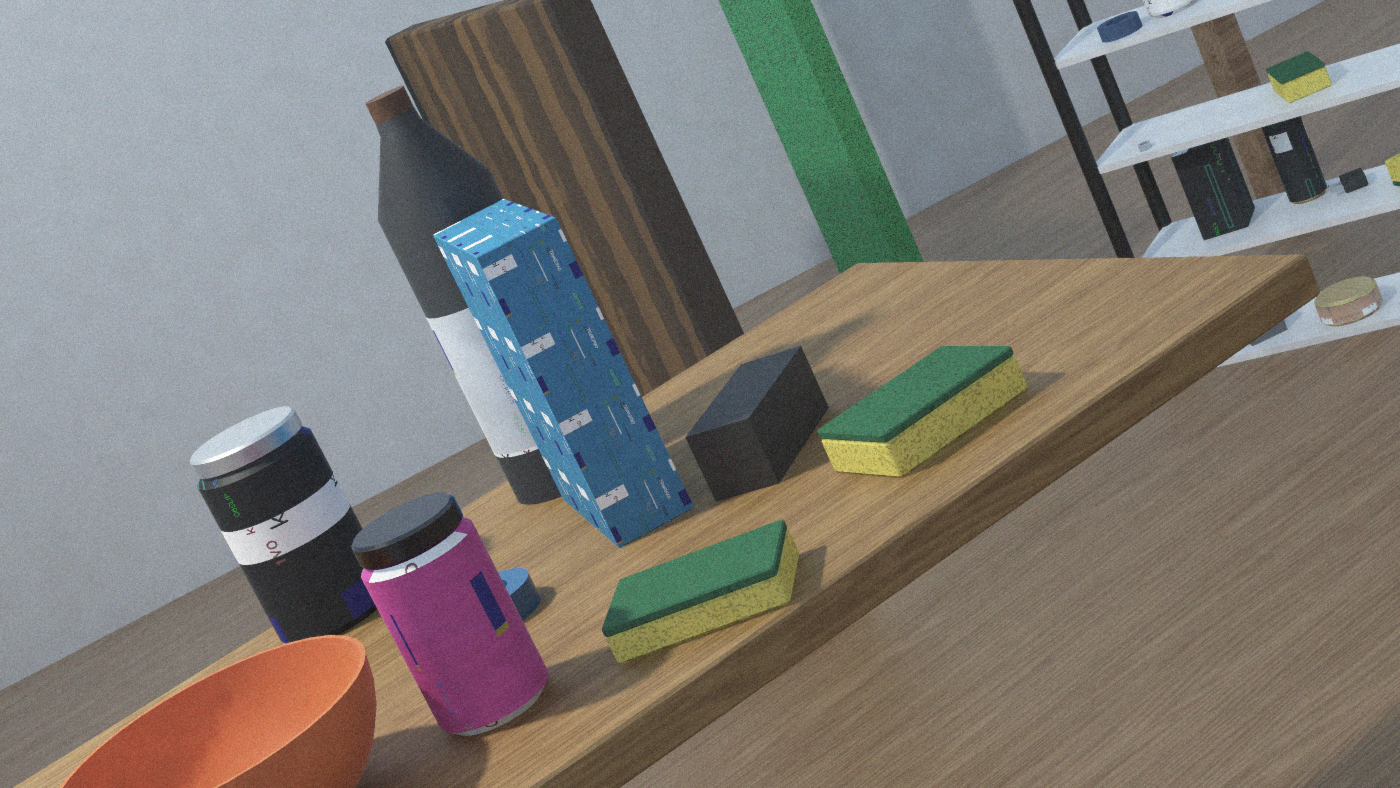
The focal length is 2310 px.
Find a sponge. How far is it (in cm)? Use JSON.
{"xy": [922, 410], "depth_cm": 140.9}
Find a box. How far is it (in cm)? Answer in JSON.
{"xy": [564, 369], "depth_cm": 148.1}
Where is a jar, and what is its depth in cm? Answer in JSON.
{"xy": [286, 523], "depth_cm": 157.2}
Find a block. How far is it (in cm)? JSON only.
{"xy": [757, 424], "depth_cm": 148.9}
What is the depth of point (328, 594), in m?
1.588
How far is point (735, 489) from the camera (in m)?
1.505
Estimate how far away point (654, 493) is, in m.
1.511
